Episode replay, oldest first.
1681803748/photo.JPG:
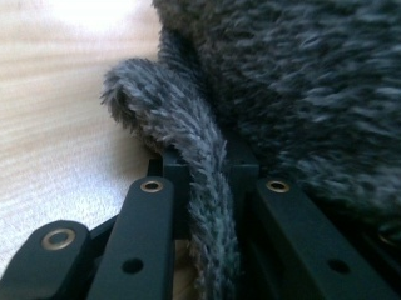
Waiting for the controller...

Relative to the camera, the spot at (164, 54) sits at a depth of 10.4 cm.
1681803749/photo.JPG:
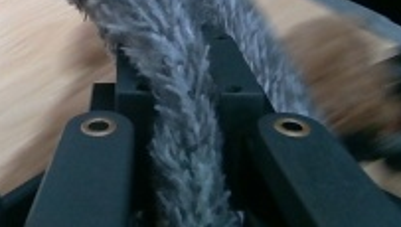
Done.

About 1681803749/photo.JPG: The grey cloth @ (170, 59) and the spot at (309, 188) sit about 3.9 cm from each other.
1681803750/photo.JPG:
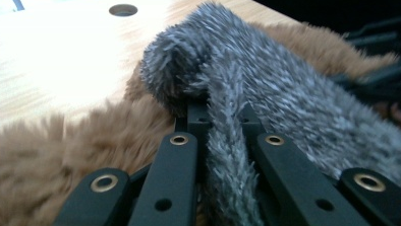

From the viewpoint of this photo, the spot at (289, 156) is 6.9 cm away.
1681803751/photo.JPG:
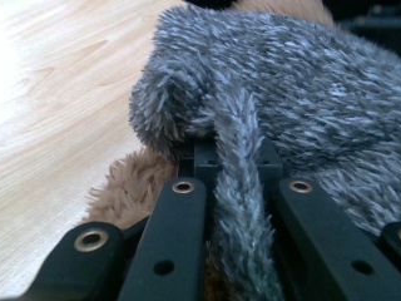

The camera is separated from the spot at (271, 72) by 11.8 cm.
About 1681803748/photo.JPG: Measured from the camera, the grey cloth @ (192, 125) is 8.6 cm away.
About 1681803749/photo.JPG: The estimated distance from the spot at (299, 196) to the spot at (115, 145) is 3.0 cm.
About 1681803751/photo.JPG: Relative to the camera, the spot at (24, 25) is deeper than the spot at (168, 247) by 25.2 cm.
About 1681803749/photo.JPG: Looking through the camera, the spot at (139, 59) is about 9.2 cm away.
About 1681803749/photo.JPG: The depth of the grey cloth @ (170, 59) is 8.9 cm.
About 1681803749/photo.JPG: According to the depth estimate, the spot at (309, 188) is 6.5 cm from the camera.
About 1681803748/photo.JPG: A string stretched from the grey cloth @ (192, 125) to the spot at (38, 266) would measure 5.5 cm.
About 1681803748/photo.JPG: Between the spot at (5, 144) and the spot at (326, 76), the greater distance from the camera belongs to the spot at (5, 144).
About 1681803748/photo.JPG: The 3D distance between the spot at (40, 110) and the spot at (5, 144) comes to 2.0 cm.
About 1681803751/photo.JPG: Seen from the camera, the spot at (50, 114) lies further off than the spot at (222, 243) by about 16.7 cm.
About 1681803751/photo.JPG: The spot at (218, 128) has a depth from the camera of 9.3 cm.
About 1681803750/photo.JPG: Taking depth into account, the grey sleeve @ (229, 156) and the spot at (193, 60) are 4.8 cm apart.
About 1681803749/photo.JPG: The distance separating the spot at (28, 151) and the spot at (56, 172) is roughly 23.2 cm.
